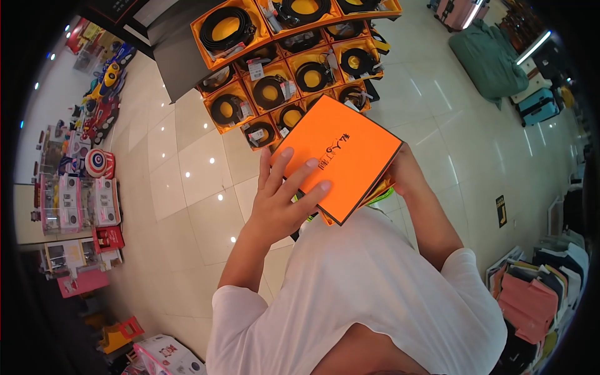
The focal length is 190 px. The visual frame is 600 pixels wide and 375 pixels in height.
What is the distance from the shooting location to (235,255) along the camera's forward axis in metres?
0.327

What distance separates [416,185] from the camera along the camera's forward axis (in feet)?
0.930

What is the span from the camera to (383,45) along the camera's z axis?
29.41 inches

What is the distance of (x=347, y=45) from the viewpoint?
486mm

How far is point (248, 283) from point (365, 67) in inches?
29.15

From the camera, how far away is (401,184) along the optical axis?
0.981 ft

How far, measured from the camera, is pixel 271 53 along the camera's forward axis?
483 mm

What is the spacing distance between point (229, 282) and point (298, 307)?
19.5 centimetres

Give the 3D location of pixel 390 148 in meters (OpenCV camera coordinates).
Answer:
(0.115, -0.066, 0.243)

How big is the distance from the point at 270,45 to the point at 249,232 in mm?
560

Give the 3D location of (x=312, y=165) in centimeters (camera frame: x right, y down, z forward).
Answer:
(0.7, -4.1, 25.2)

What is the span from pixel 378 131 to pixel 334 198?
11.4 cm

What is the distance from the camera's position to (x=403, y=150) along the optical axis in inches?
11.54

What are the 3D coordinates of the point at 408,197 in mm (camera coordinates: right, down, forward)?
(183, 3, 313)

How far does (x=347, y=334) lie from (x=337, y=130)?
265 mm

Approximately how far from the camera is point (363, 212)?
396 millimetres

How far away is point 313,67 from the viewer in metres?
0.530
